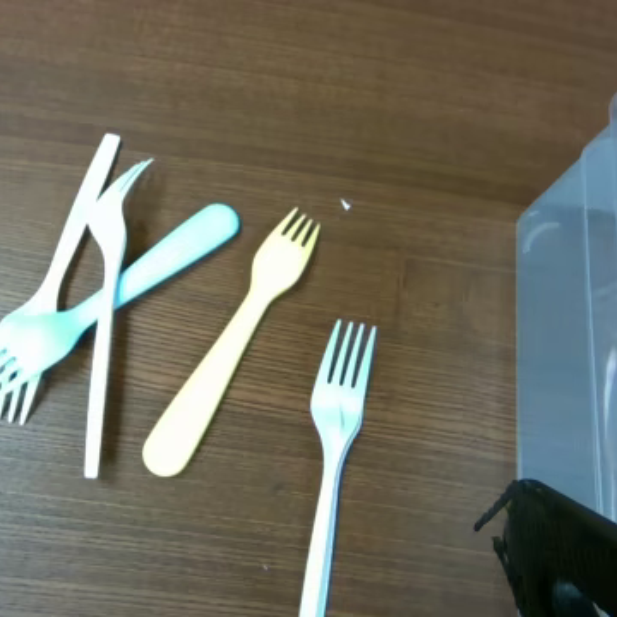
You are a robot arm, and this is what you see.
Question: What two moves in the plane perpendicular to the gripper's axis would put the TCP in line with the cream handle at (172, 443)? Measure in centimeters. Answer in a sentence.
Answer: The alignment correction needed for the cream handle at (172, 443) in gripper coordinates is 3.4 cm to the left and 10.2 cm down.

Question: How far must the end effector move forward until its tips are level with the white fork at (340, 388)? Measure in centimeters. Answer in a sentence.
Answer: Depth-wise, along the approach, the white fork at (340, 388) lies in front of the fingers by 16.6 cm.

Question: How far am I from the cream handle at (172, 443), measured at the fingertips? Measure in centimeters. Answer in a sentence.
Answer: The separation between the fingertips and the cream handle at (172, 443) measures 17.7 cm.

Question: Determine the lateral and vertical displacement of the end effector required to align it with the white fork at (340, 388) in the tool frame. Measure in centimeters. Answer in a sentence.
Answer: The sideways and vertical offset from the gripper's axis to the white fork at (340, 388) is 4.9 cm to the right and 8.7 cm down.

